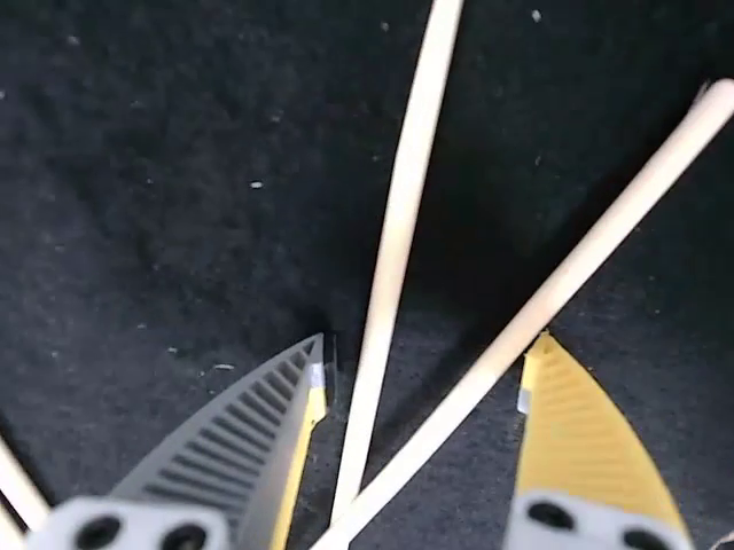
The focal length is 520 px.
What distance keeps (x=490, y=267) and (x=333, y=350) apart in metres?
0.039

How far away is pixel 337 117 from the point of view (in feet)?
0.317

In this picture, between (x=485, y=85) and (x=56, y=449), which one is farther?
(x=56, y=449)

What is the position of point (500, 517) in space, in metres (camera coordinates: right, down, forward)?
(0.039, 0.067, 0.142)

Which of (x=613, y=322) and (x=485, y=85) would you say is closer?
(x=485, y=85)

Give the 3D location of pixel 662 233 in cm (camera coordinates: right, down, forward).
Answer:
(6.2, -0.7, 10.6)

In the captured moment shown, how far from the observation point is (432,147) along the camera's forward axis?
0.325 ft

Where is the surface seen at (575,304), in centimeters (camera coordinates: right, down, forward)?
(4.8, 0.8, 11.3)

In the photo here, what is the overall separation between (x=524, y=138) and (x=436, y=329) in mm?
44

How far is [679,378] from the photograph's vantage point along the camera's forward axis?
0.122 m

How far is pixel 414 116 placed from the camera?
9.7 cm

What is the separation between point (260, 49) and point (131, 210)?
41mm

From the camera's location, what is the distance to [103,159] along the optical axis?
0.101 meters

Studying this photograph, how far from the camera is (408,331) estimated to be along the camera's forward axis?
11.7 cm

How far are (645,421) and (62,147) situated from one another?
14.3 centimetres

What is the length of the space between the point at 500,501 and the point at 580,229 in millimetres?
77

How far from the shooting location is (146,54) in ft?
0.304

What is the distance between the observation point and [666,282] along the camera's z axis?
4.38 inches

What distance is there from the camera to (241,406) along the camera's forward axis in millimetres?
99

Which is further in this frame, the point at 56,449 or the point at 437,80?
the point at 56,449

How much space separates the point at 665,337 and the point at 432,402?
54 millimetres
